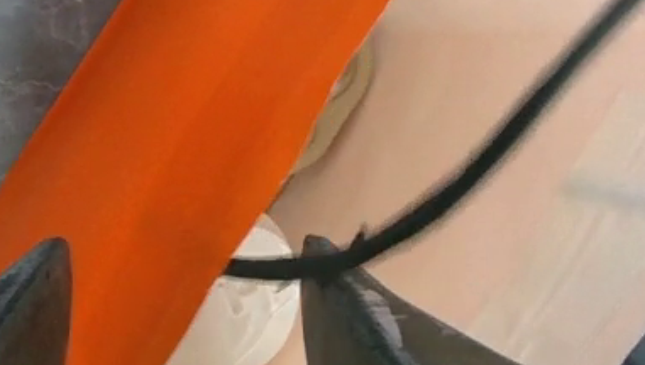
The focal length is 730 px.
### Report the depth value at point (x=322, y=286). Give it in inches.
4.7

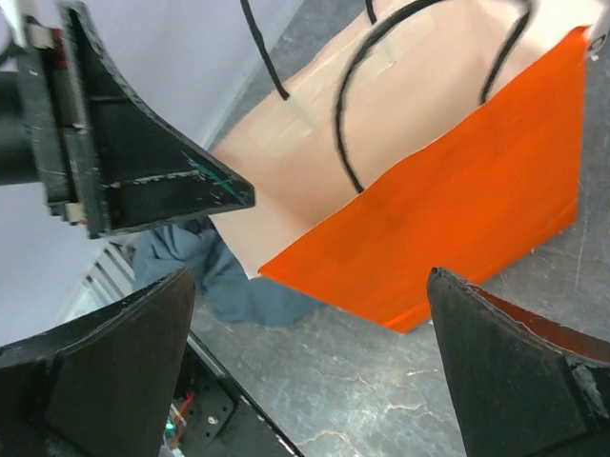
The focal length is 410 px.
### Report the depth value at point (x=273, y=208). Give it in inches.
11.6

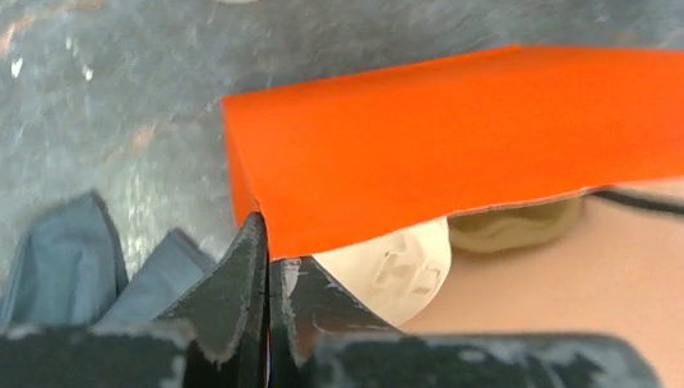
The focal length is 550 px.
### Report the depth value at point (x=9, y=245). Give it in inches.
13.9

